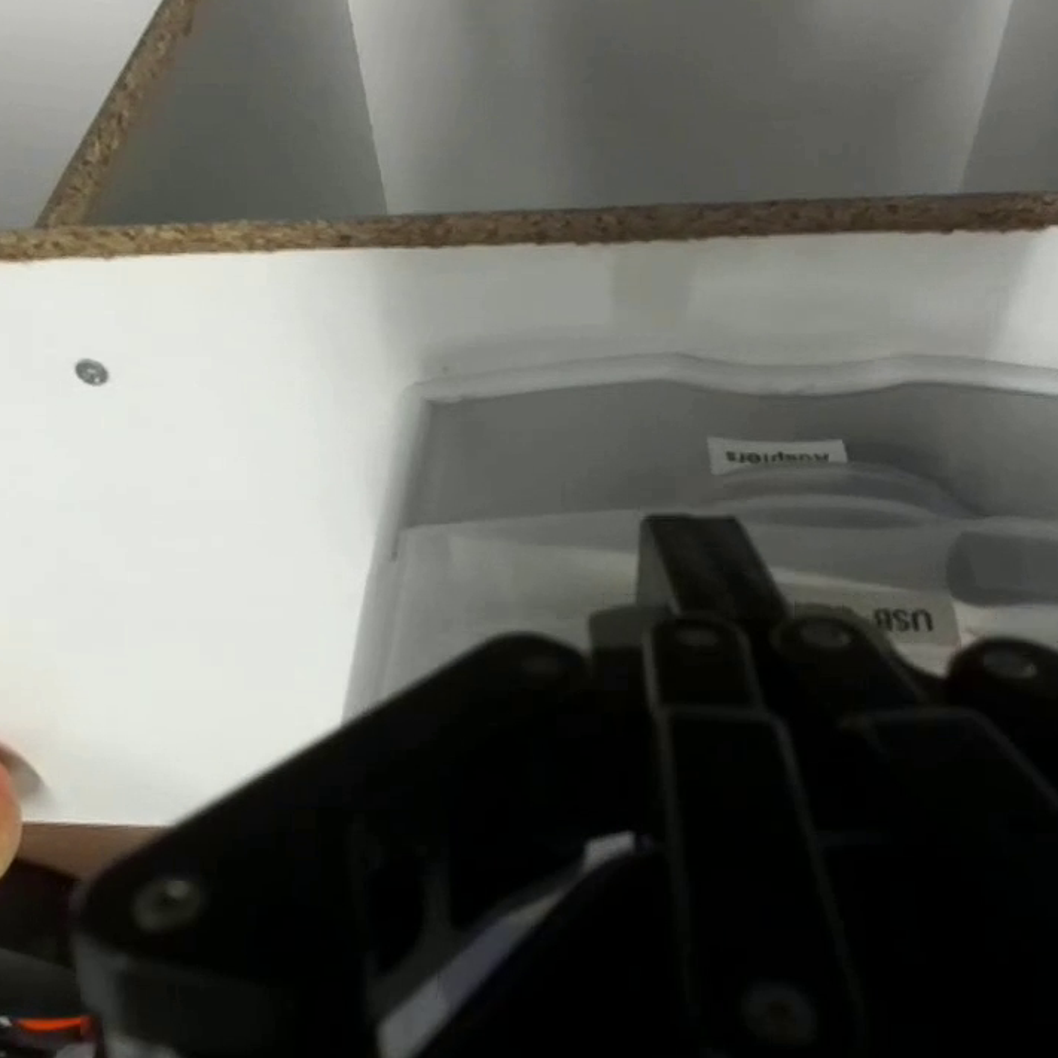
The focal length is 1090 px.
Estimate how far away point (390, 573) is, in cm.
21.4
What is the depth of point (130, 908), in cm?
8.3
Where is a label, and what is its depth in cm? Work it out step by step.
Pixel: (732, 451)
Endpoints: (710, 456), (847, 456)
Apparent span = 847 - 710 = 137 px
True span ≈ 2.8 cm
Distance from the camera = focal length · true span / apparent span = 1090 · 2.8 / 137 = 22.3 cm
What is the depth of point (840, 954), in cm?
7.2
